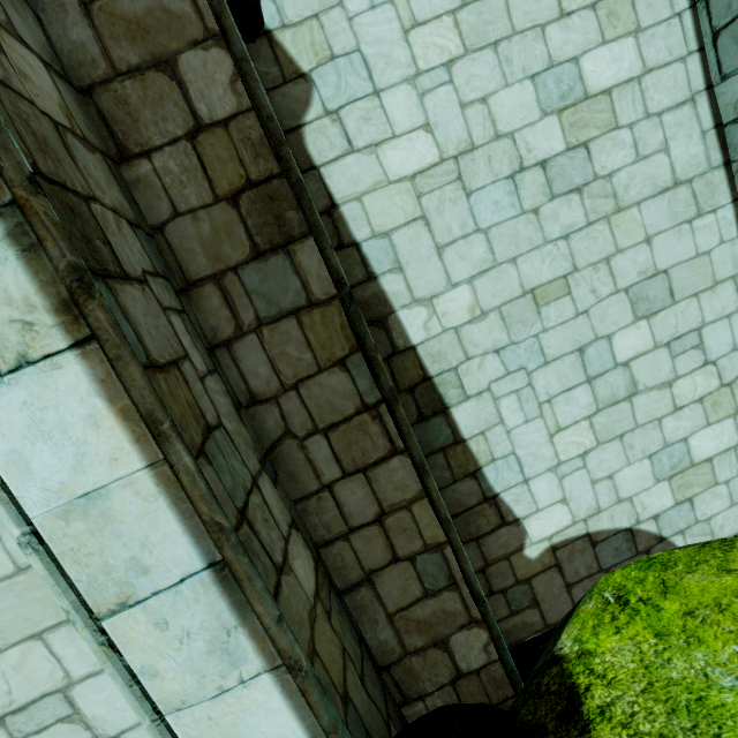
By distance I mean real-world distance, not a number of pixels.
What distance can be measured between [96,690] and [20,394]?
167 cm

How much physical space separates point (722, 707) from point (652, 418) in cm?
342

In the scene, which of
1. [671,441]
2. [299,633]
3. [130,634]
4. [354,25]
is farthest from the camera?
[671,441]

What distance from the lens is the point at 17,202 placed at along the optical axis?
49.3 inches

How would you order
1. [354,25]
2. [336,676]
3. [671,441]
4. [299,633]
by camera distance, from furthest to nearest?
[671,441]
[354,25]
[336,676]
[299,633]

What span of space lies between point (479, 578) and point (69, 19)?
5.14m

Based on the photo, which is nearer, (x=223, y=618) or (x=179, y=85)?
(x=223, y=618)

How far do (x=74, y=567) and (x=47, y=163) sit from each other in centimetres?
162

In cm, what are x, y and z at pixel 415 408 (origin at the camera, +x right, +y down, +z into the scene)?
(42, 36, 335)

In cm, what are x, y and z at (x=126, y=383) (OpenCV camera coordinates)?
(-90, 5, 137)

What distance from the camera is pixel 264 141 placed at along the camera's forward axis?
2258 millimetres

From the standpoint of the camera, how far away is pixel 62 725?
1.92 meters

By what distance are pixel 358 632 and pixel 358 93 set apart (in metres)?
4.13

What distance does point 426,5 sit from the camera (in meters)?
2.88

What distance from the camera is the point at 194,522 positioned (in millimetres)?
1508

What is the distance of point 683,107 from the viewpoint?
3236 mm

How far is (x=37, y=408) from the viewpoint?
1.38 meters

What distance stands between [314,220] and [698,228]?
357cm

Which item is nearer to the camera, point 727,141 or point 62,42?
point 62,42

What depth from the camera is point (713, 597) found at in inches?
44.4

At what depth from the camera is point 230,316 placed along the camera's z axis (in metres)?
2.38

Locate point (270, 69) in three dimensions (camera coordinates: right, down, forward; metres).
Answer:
(-0.76, -2.29, 2.83)

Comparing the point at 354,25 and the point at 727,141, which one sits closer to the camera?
the point at 354,25
